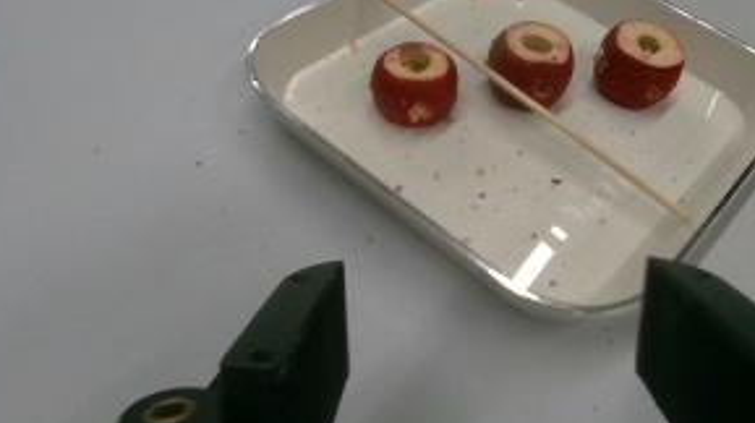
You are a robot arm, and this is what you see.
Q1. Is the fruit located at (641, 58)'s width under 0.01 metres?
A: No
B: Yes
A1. A

